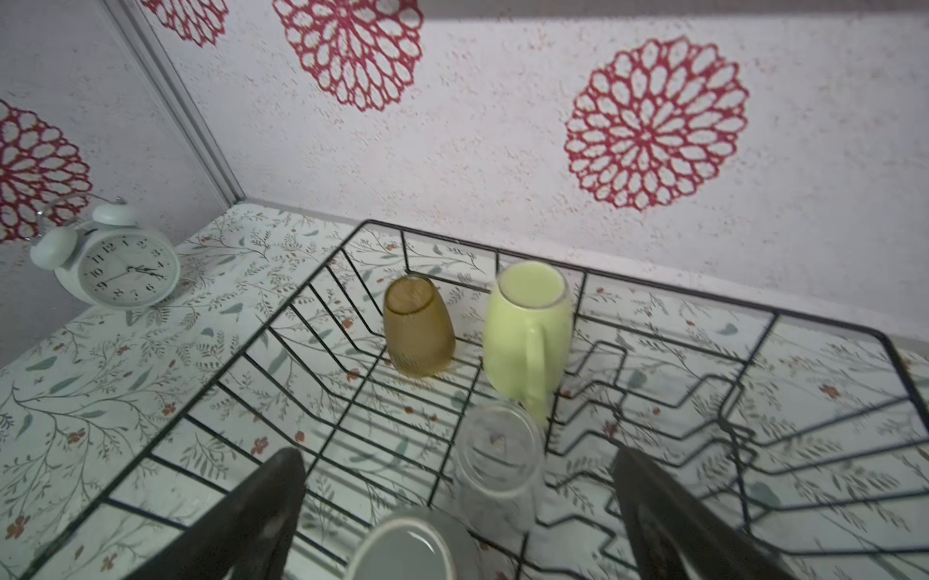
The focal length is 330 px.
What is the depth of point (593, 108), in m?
0.36
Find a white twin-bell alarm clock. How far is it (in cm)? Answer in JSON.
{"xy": [114, 262], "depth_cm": 40.9}
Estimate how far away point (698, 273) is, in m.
0.43
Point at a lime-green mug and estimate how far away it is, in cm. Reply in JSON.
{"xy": [527, 327], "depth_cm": 25.1}
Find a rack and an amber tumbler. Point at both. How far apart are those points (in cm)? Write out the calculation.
Rack: pixel (769, 401), depth: about 31.7 cm
Amber tumbler: pixel (417, 323), depth: about 30.0 cm
Difference across the image: about 35.0 cm
Depth difference = 31.7 - 30.0 = 1.7 cm
Distance = sqrt(difference across the image^2 + depth difference^2) = sqrt(35.0^2 + 1.7^2) = 35.0 cm
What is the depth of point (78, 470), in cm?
32.9
